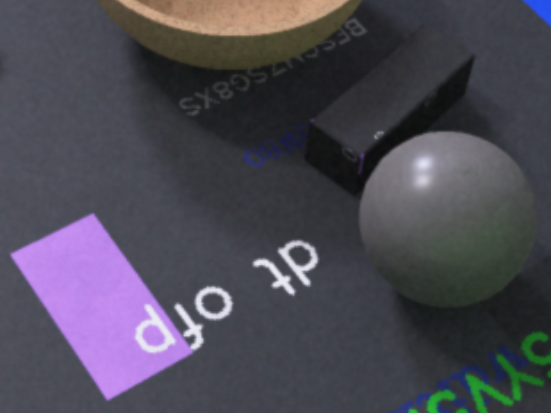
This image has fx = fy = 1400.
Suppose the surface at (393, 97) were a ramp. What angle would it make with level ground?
0 degrees
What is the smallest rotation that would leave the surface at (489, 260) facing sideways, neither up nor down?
25 degrees
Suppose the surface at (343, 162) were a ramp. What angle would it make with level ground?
90 degrees
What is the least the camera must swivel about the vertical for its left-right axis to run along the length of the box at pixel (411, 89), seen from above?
49 degrees
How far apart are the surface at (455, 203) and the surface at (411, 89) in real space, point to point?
0.08 m
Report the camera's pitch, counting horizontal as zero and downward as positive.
54 degrees
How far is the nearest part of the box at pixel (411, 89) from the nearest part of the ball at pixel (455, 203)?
0.01 m
